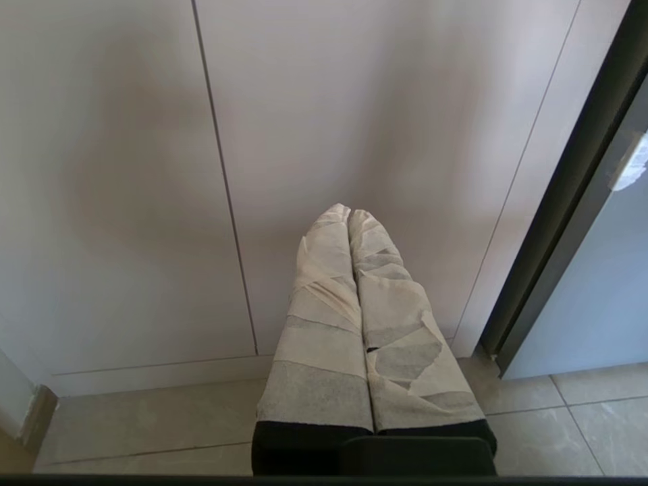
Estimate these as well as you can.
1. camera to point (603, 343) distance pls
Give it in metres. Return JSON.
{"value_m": 1.005}
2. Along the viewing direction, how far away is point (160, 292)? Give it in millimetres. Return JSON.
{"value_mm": 810}
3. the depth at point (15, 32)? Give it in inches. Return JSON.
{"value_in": 19.0}
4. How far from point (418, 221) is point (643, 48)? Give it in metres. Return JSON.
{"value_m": 0.377}
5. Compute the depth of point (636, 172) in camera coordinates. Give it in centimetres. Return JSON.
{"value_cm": 65.6}
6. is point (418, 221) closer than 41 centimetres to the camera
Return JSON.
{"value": false}
